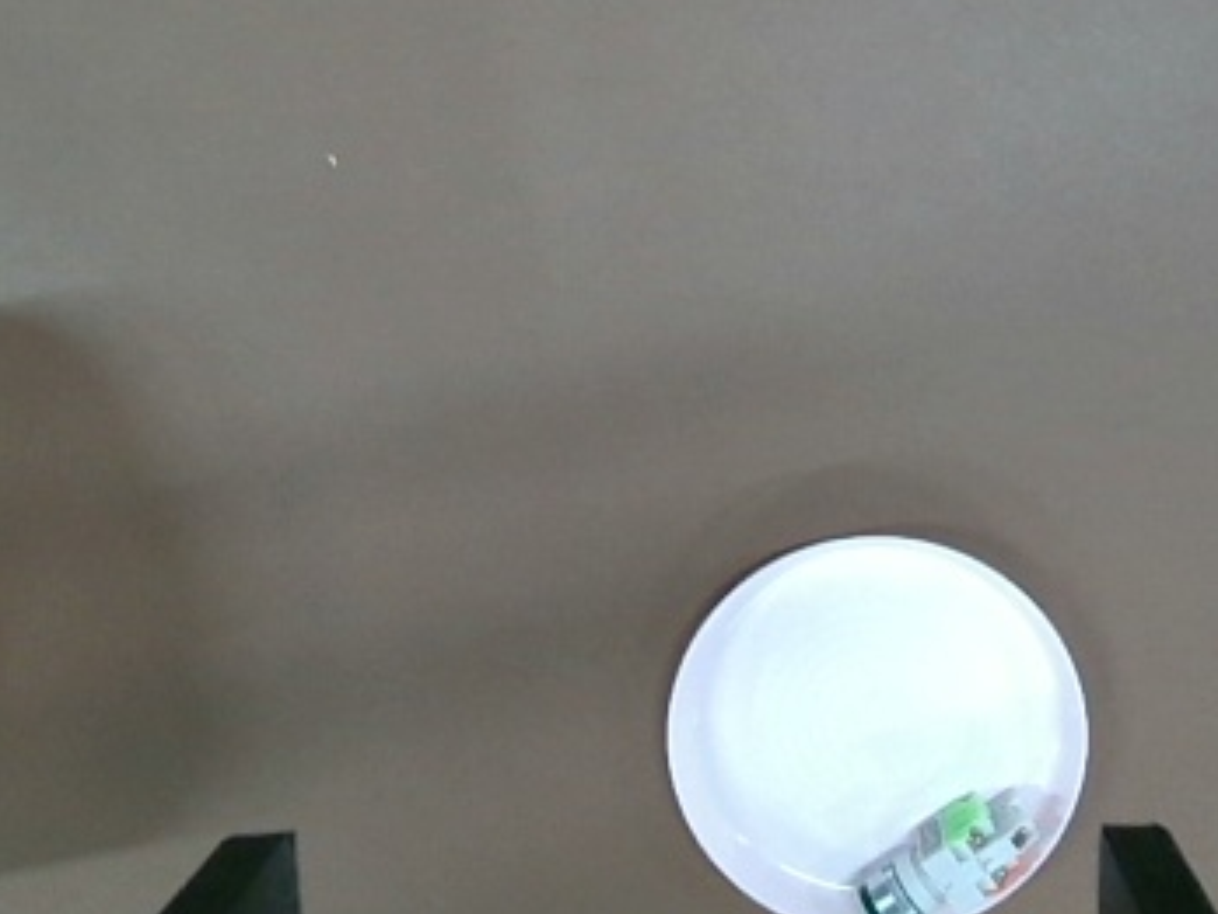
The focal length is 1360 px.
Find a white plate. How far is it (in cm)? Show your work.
Pixel: (834, 730)
Edge pixels: (689, 817), (1054, 631)
Span in pixels = sqrt((1054 - 689)^2 + (817 - 631)^2) = 410 px
Actual span: about 18.2 cm
Distance = focal length * actual span / span in pixels = 1360 * 18.2 / 410 = 60.4 cm
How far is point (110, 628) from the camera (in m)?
0.62
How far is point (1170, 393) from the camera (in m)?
0.59
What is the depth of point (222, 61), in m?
0.59
